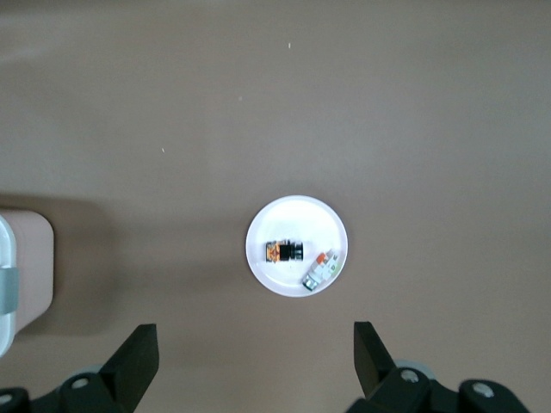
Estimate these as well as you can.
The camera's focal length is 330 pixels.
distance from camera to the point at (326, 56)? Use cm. I'd say 59.6 centimeters.
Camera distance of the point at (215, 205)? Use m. Depth: 0.612 meters.
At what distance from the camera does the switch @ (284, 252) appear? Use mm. About 594 millimeters.
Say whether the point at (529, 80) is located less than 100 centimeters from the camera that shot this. yes
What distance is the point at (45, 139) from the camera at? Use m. 0.597 meters from the camera.
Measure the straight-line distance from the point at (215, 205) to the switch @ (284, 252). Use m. My estimate is 0.153 meters.
